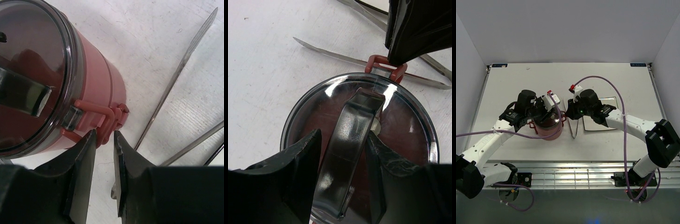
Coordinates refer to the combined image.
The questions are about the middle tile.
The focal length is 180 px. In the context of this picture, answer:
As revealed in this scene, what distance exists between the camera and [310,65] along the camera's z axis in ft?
1.119

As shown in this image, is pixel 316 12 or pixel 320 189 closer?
pixel 320 189

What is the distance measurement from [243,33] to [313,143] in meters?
0.366

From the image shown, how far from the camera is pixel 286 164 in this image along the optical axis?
0.265 ft

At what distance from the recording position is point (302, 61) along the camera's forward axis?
1.136ft

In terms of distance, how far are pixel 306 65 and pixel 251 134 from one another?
0.570ft

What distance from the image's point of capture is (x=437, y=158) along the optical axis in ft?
0.462

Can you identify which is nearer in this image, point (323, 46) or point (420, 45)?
point (420, 45)

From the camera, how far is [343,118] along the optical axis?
0.126 metres

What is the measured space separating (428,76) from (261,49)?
1.045ft

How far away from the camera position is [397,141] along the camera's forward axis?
15.0 centimetres

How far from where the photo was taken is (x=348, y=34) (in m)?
0.325

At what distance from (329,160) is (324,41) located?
0.268 m

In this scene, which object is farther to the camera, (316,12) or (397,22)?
(316,12)

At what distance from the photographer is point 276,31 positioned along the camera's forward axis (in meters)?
0.365

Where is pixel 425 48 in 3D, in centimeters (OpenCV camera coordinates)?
(6.9, -5.1, 14.4)

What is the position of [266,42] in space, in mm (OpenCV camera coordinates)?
(-144, -137, 369)

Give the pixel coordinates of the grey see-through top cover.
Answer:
(408, 135)
